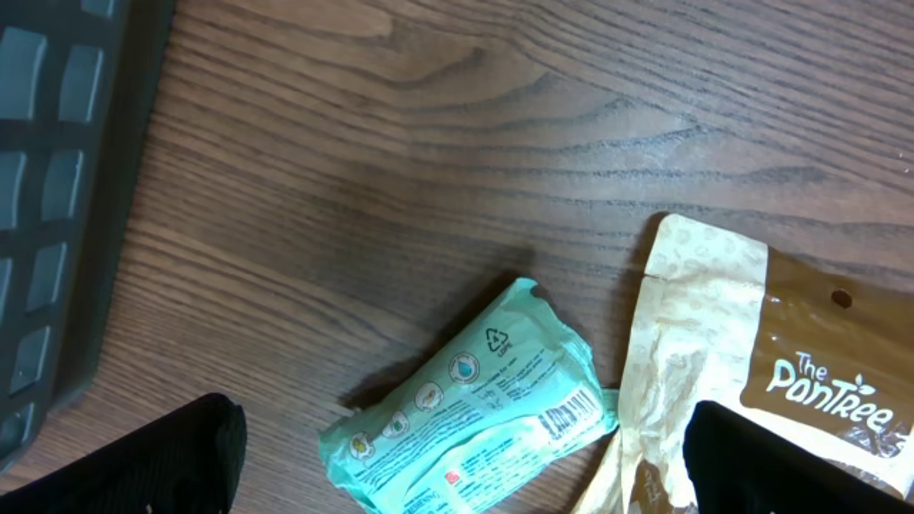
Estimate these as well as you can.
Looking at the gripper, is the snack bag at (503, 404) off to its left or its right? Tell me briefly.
Right, as far as I can tell.

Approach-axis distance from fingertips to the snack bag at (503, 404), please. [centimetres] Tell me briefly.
The snack bag at (503, 404): 8 cm.

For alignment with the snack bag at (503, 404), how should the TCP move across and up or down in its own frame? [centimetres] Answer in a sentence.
Move 2 cm right and 7 cm down.

